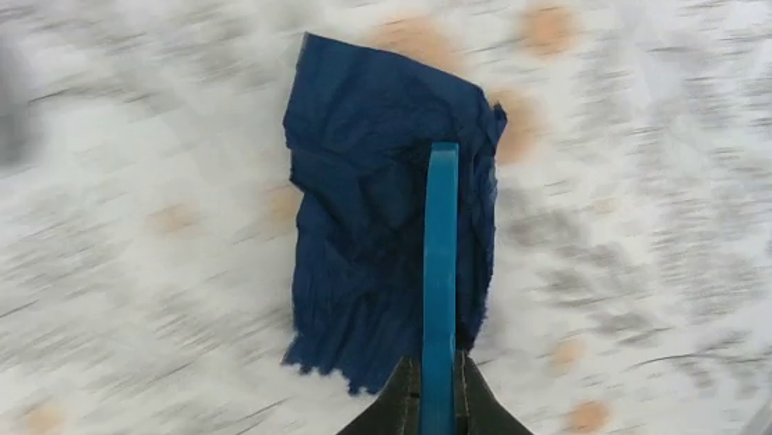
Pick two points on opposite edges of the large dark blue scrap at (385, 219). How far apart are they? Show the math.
Physical size: about 13.0 cm
Edges: (370, 391), (401, 56)
Size in the image = sqrt((401 - 370)^2 + (391 - 56)^2) = 336 px
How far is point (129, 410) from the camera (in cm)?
22.1
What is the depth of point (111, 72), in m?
0.18
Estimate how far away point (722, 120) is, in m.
0.23
